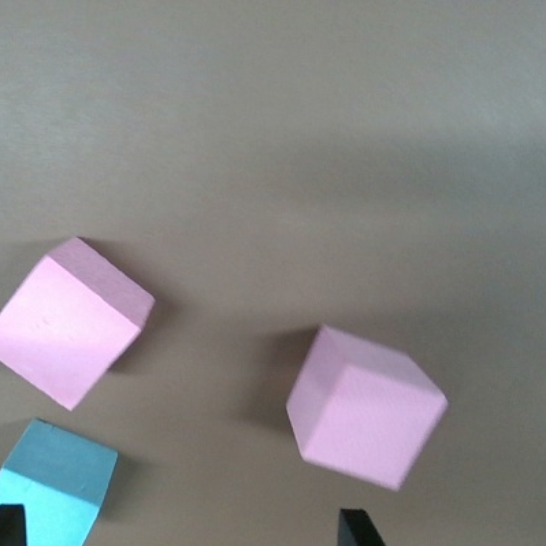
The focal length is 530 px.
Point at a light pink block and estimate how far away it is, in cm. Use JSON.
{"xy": [77, 311], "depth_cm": 27.4}
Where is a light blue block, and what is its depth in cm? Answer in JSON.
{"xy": [55, 472], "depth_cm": 32.2}
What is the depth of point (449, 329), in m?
0.331
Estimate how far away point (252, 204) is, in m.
0.306
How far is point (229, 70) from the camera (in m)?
0.282
